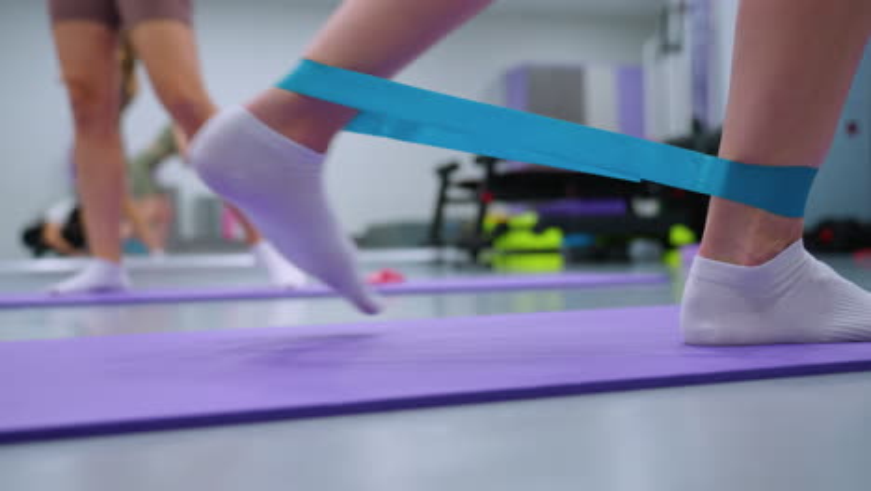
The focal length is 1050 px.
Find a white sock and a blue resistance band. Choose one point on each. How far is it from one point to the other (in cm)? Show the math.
White sock: at (280, 198), depth ≈ 88.0 cm
Blue resistance band: at (546, 138), depth ≈ 81.9 cm
Offset in the image plane ≈ 22.2 cm
Depth offset = 88.0 − 81.9 = 6.1 cm
Total distance = √(offset in the image plane² + depth offset²) = √(22.2² + 6.1²) = 23.0 cm
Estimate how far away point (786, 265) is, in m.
0.831
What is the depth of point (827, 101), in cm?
80.6
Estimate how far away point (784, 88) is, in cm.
79.8
